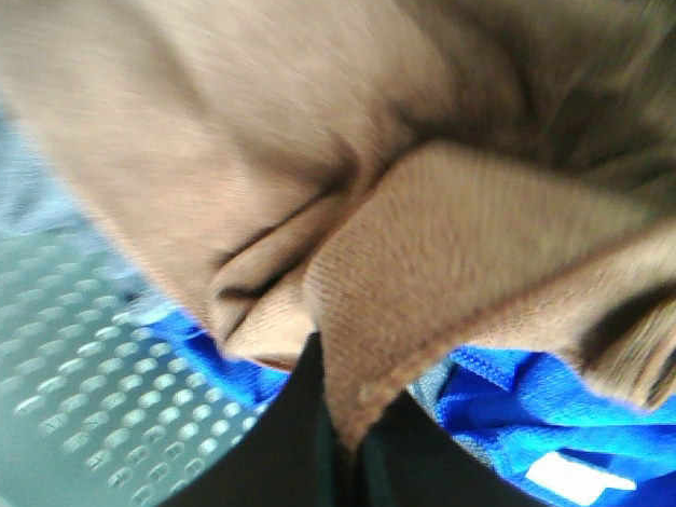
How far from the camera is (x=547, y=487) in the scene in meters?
0.221

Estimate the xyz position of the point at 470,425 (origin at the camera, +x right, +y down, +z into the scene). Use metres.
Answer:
(0.053, 0.069, 0.219)

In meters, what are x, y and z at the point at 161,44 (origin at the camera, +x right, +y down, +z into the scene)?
(-0.055, -0.065, 0.165)

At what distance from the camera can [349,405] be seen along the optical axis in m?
0.087

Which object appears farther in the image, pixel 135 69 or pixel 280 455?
pixel 135 69

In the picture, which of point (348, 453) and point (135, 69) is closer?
point (348, 453)

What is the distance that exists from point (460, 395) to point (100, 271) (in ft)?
0.553

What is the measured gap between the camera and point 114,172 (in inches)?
7.79

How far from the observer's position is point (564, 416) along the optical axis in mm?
195

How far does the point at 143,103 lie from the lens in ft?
0.594

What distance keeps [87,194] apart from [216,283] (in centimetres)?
6.0

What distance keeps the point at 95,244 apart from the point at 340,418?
0.188 meters

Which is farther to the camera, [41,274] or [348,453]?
[41,274]

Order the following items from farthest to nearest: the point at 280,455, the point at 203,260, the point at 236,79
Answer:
the point at 203,260
the point at 236,79
the point at 280,455

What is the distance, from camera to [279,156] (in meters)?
0.174

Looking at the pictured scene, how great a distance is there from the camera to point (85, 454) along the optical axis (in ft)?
0.657

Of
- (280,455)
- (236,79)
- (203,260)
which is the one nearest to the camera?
(280,455)

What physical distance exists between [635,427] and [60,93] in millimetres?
236

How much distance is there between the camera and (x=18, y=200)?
0.724ft

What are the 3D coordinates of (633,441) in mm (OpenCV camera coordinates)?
(109, 69, 201)

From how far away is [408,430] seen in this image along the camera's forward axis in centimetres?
7.9

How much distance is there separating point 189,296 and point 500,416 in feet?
0.447

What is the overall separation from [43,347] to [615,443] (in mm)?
221
